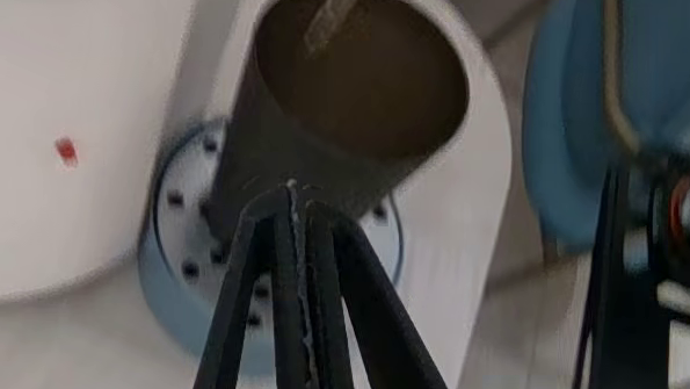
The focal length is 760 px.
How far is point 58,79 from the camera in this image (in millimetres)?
209

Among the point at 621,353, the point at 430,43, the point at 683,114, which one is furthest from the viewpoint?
the point at 683,114

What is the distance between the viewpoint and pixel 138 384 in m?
0.338

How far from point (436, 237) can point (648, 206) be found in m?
0.197

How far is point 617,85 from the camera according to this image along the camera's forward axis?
0.887 m

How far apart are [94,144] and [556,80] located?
0.892 metres

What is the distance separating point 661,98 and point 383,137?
22.74 inches

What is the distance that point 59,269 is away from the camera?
308mm

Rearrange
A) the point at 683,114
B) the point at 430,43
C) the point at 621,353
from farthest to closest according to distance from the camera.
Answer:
the point at 683,114, the point at 621,353, the point at 430,43

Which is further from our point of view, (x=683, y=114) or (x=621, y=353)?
(x=683, y=114)

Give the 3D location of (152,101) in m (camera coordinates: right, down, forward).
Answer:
(-0.066, -0.031, 0.254)

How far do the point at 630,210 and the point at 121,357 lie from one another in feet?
1.246

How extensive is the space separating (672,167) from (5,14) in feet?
1.625

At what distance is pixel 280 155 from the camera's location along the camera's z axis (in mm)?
251

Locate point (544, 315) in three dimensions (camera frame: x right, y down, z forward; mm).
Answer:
(314, 197, 1276)

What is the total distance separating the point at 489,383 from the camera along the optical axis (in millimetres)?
1166

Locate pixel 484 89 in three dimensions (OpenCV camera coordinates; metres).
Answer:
(0.084, -0.064, 0.501)

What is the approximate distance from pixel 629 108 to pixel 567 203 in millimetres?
160

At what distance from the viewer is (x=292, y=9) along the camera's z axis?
26.7 centimetres

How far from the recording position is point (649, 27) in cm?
82.9

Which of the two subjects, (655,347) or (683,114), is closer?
(655,347)

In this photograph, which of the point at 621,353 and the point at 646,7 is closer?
the point at 621,353

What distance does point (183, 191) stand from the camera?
343mm
